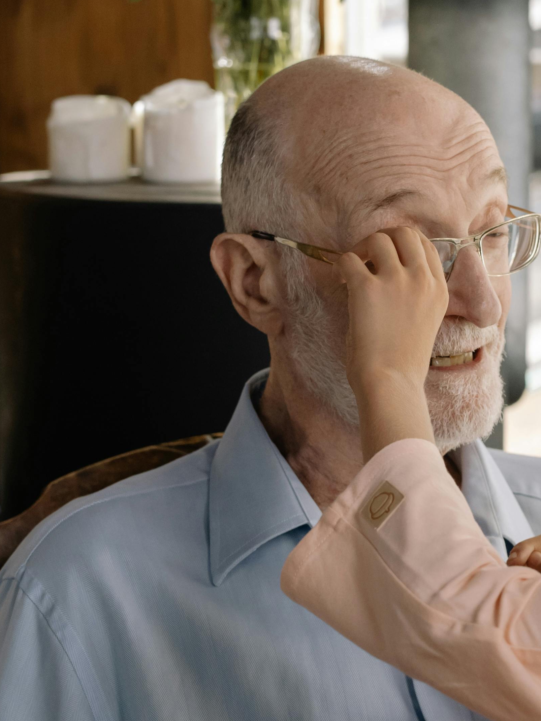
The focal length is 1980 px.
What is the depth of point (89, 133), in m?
2.738
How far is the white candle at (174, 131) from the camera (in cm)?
267.0
